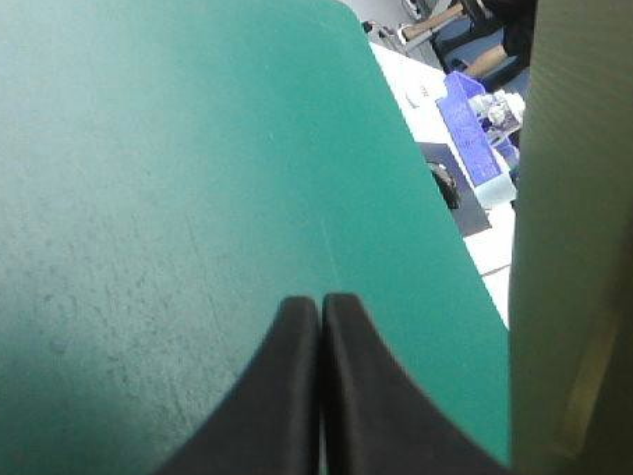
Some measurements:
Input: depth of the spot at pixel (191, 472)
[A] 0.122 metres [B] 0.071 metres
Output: B
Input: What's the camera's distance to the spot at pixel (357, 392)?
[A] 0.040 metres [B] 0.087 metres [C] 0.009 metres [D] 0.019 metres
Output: B
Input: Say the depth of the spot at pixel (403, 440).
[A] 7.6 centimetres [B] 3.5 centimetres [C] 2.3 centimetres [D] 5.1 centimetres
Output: A
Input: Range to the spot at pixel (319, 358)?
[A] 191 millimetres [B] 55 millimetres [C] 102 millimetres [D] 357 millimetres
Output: C
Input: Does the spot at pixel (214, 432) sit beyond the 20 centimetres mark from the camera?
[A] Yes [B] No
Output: B
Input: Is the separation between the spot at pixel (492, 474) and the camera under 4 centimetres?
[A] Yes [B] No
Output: B
